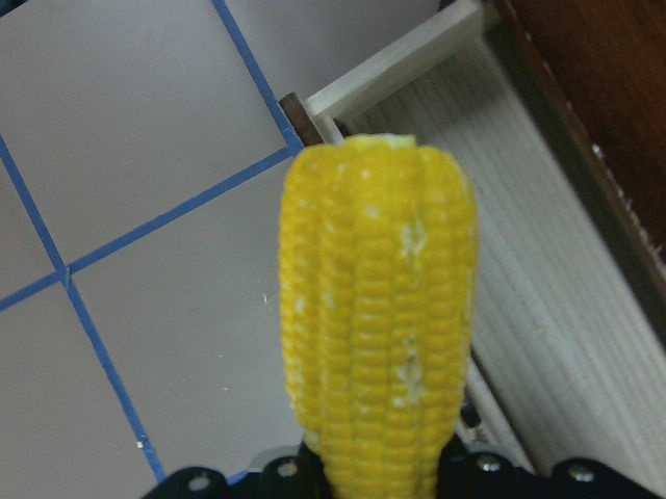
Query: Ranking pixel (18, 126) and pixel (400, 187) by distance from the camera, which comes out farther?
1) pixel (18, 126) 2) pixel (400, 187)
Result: 1
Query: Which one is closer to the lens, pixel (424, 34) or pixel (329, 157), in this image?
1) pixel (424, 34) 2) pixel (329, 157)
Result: 2
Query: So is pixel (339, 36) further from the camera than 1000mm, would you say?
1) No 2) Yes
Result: 1
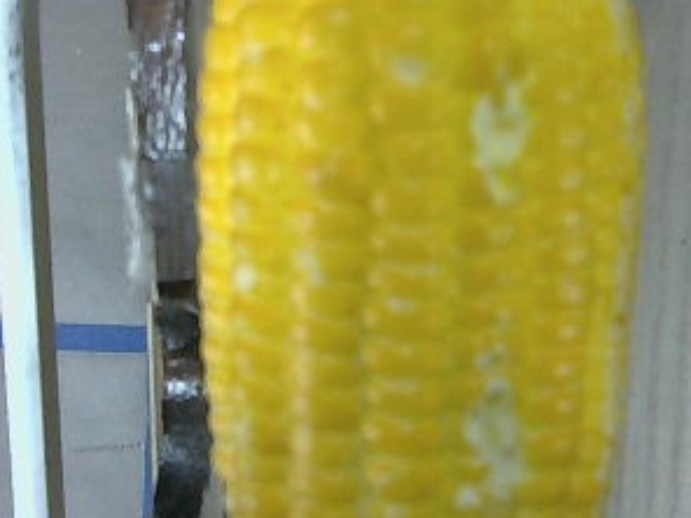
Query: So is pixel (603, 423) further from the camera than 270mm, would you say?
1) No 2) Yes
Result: 1
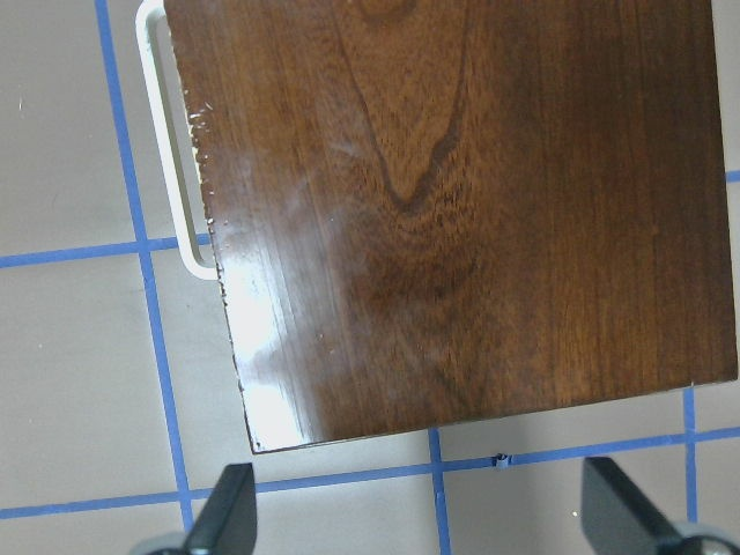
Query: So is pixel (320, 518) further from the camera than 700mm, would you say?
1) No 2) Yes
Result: 1
